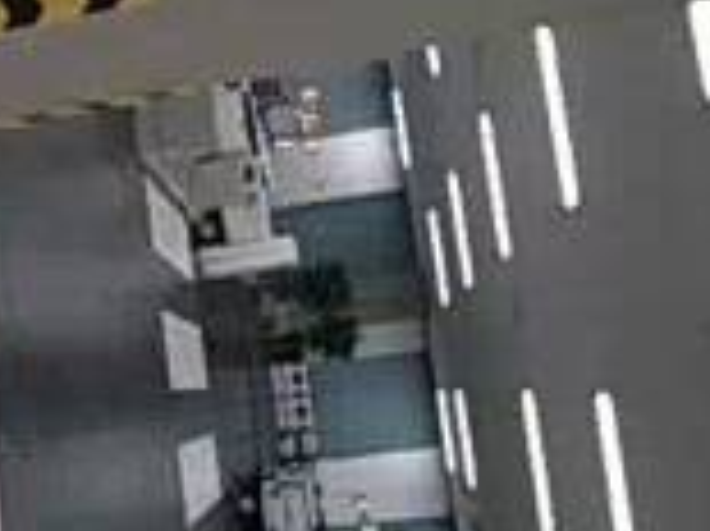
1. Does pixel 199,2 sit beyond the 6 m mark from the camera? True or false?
false
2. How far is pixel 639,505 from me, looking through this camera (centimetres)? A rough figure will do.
603
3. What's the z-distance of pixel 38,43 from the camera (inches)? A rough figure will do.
93
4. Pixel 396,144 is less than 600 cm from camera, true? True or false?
false
